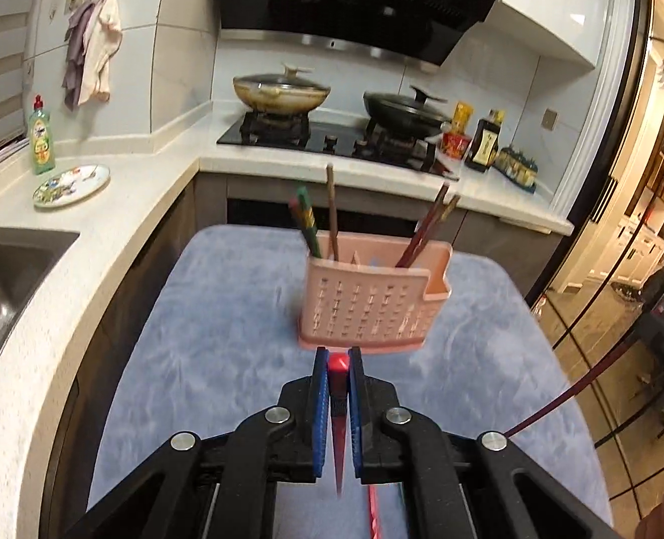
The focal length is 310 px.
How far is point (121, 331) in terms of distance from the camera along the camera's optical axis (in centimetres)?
41.7

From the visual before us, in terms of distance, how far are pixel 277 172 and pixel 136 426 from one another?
65.2 centimetres

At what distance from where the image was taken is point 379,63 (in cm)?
106.1

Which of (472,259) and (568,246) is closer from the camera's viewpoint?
(472,259)

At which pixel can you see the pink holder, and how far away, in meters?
[373, 301], 0.351 meters

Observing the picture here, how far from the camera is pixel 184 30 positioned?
24.36 inches

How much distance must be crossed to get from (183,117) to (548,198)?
1.419 meters

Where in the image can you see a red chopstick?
(338, 391)

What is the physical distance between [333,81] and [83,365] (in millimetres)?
1254

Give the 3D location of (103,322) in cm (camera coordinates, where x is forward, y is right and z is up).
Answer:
(35.6, -33.5, -7.6)

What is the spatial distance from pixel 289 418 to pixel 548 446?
448mm

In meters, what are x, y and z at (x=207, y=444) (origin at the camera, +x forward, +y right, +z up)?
(0.065, -0.032, -0.044)

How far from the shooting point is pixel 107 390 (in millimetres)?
356

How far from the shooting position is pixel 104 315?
1.175 feet

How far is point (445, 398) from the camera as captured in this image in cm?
36.4

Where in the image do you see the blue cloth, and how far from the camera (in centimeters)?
[217,331], 39.7 centimeters

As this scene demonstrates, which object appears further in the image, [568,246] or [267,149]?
[568,246]

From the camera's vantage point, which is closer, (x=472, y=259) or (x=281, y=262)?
(x=281, y=262)

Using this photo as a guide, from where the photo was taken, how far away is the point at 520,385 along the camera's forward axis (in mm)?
390

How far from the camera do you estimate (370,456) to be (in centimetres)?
6.2
